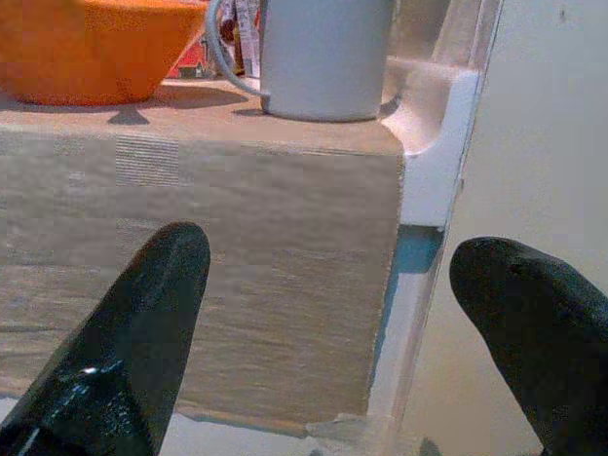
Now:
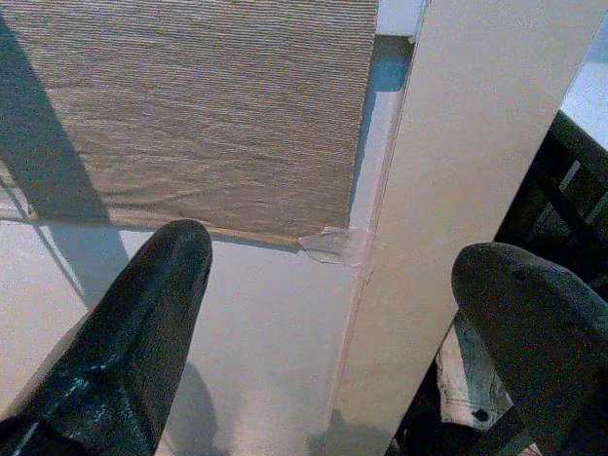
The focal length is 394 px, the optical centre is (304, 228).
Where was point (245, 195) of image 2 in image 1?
[242, 378]
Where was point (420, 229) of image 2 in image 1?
[454, 422]
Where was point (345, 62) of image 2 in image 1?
[364, 251]
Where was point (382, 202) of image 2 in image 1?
[407, 392]
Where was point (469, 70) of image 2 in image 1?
hidden
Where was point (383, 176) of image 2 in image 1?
[408, 363]
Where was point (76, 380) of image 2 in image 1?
on the gripper
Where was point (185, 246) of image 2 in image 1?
on the gripper
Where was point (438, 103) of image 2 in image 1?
hidden
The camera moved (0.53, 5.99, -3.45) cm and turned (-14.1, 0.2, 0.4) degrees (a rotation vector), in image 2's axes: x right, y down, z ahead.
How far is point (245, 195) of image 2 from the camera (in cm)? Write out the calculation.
Match in image 1: (242, 378)
Lens distortion: small
With the camera's turn undone = (242, 378) rotated by (14.1, -0.2, -0.4) degrees = (245, 275)
Shift in y = 275 - 195 = 80 px
Pixels from centre = 275 - 228 = 47 px
Depth = (focal length * move down - pixels from centre * move ahead) / shift = (394 * 5.99 - 47 * (-3.45)) / 80 = (2360.06 - (-162.15)) / 80 = 2522.21 / 80 = 31.5 cm
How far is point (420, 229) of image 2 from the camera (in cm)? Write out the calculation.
Match in image 1: (454, 422)
Lens distortion: small
With the camera's turn undone = (454, 422) rotated by (14.1, -0.2, -0.4) degrees = (441, 311)
Shift in y = 311 - 229 = 82 px
Pixels from centre = 311 - 228 = 83 px
Depth = (focal length * move down - pixels from centre * move ahead) / shift = (394 * 5.99 - 83 * (-3.45)) / 82 = (2360.06 - (-286.35)) / 82 = 2646.41 / 82 = 32.3 cm
